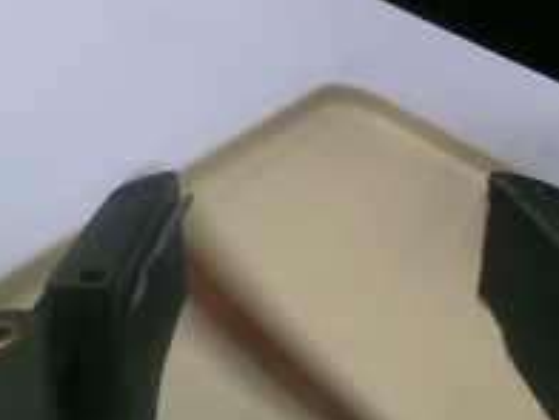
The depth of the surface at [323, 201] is 0.285 m.
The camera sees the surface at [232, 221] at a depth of 0.254 m.
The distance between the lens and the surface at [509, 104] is 0.447 m.
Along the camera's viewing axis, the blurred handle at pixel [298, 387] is 0.202 m out.
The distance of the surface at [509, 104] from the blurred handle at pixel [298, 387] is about 0.322 m.
